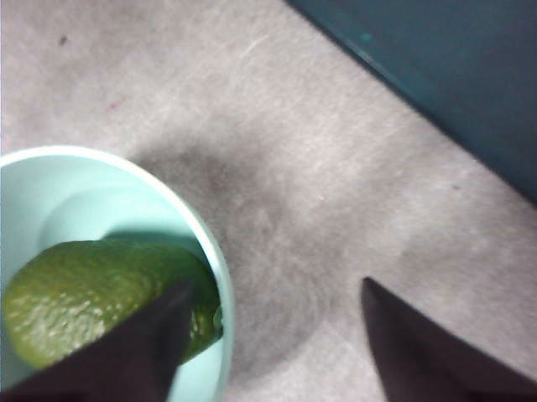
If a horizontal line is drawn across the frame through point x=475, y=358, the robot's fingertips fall above it.
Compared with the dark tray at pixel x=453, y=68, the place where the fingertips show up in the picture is lower.
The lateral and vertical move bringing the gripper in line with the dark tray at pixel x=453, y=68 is 3 inches right and 3 inches up.
